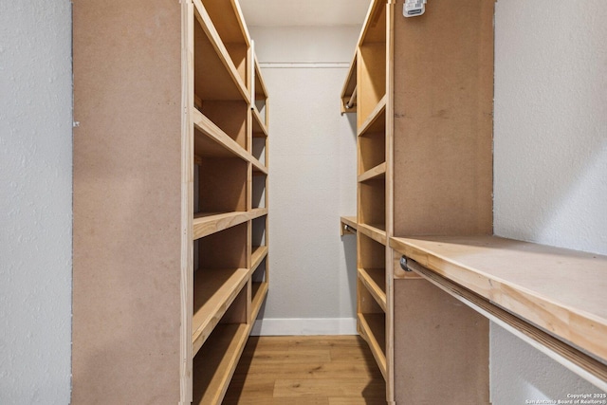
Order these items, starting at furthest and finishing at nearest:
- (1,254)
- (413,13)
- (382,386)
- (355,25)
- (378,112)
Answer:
1. (355,25)
2. (382,386)
3. (378,112)
4. (413,13)
5. (1,254)

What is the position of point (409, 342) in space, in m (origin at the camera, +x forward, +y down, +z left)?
(1.02, 0.48, -0.37)

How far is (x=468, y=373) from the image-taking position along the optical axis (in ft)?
3.33

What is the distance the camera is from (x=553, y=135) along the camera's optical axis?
0.79 m

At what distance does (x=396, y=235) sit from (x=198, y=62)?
39.5 inches

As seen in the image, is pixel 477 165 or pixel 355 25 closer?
pixel 477 165

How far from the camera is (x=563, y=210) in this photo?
0.76 meters

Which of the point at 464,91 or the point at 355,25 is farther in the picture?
the point at 355,25

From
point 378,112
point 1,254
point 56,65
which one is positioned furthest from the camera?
point 378,112

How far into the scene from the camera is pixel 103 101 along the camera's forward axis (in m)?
0.77

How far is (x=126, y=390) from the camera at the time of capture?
2.52 ft

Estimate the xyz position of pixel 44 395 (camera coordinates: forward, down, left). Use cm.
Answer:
(70, 46, 62)

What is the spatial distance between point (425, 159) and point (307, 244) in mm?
1355

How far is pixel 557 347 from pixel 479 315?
0.65 metres

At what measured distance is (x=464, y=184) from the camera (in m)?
1.03

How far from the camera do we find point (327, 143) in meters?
2.25

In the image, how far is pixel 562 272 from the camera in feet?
1.68

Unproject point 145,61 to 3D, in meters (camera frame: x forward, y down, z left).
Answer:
(0.76, -0.36, 0.40)

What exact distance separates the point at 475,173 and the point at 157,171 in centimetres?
101

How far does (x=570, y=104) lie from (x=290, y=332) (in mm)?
2052

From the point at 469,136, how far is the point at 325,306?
1634 mm

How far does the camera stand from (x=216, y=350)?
131cm

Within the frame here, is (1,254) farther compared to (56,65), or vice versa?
(56,65)
